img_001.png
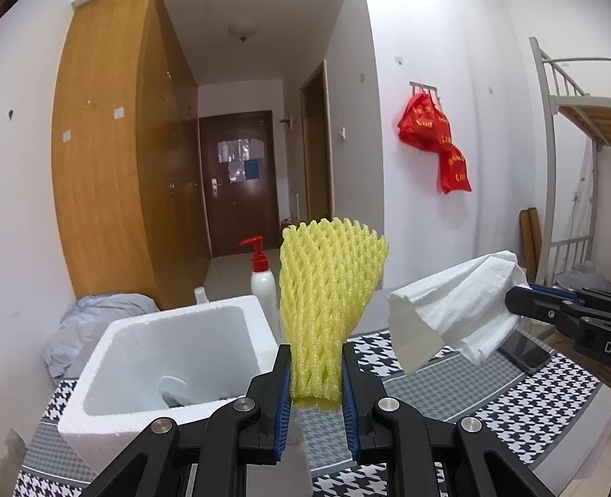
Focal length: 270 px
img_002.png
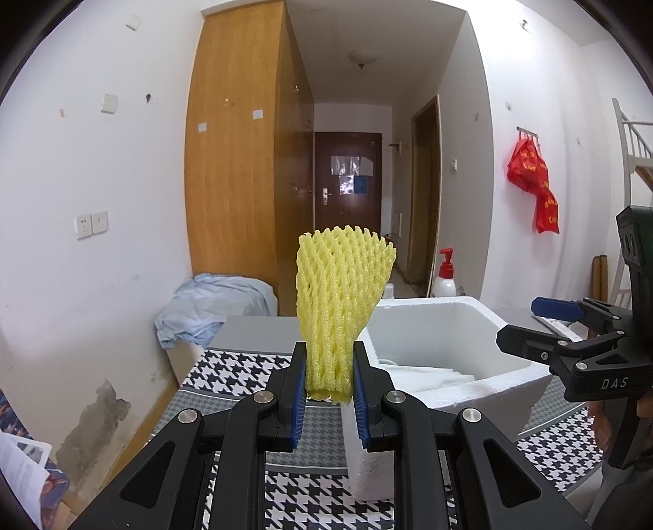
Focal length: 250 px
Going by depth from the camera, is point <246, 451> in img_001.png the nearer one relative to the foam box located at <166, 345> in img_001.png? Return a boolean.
true
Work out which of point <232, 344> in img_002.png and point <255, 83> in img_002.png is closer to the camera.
point <232, 344> in img_002.png
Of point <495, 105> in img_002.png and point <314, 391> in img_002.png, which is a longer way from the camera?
point <495, 105> in img_002.png
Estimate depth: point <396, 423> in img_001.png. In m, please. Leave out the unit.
0.06
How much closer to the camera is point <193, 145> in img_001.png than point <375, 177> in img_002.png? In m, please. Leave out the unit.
0.55
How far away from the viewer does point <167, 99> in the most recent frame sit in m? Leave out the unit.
0.89
